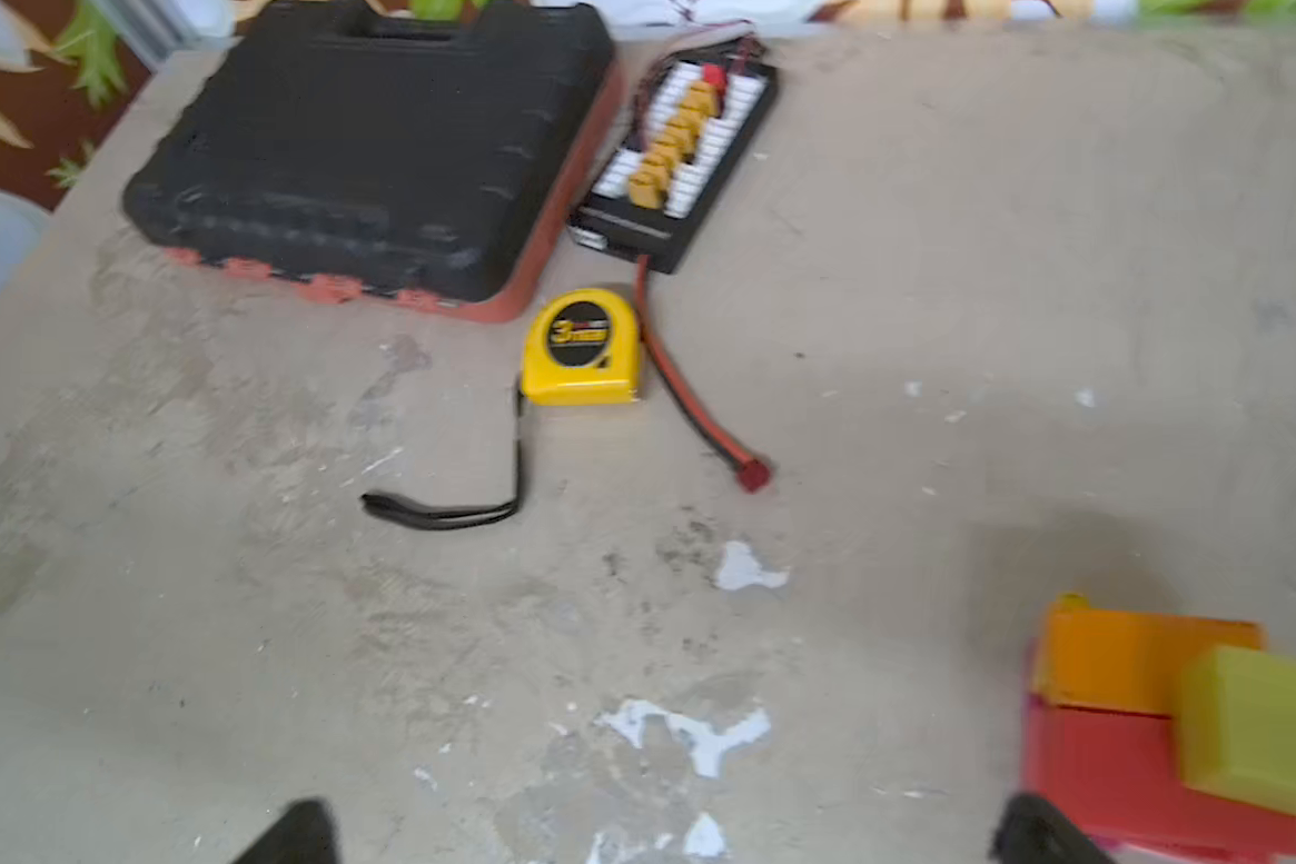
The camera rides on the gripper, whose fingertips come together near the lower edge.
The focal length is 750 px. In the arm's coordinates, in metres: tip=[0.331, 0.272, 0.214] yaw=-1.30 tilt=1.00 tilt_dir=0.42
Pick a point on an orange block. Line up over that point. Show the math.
Orange block: pixel (1113, 657)
Going straight down, the gripper lands at: (785, 858)
Error right in the image ≈ 0.107 m
Error up in the image ≈ 0.047 m
Image right, in the arm's axes = (cos(yaw), sin(yaw)) = (cos(-1.30), sin(-1.30)) = (0.267, -0.964)
Image up, in the arm's axes = (-sin(yaw), cos(yaw)) = (0.964, 0.267)
Move = error right × image right + error up × image up = 0.107 × (0.267, -0.964) + 0.047 × (0.964, 0.267) = (0.074, -0.091) m
Goal = tip + move = (0.331, 0.272) + (0.074, -0.091) = (0.405, 0.181) m
Distance to move = √(0.074² + (-0.091)²) = 0.117 m
Lined up before the move (within 0.02 m)? 0.117 ≥ 0.02, so no
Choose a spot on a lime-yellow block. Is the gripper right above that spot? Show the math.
Lime-yellow block: pixel (1268, 713)
Going straight down, the gripper lands at: (785, 858)
Error right in the image ≈ 0.128 m
Error up in the image ≈ 0.027 m
Image right, in the arm's axes = (cos(yaw), sin(yaw)) = (cos(-1.30), sin(-1.30)) = (0.267, -0.964)
Image up, in the arm's axes = (-sin(yaw), cos(yaw)) = (0.964, 0.267)
Move = error right × image right + error up × image up = 0.128 × (0.267, -0.964) + 0.027 × (0.964, 0.267) = (0.060, -0.116) m
Goal = tip + move = (0.331, 0.272) + (0.060, -0.116) = (0.391, 0.156) m
Distance to move = √(0.060² + (-0.116)²) = 0.131 m
Lined up (within 0.02 m)? 0.131 ≥ 0.02, so no
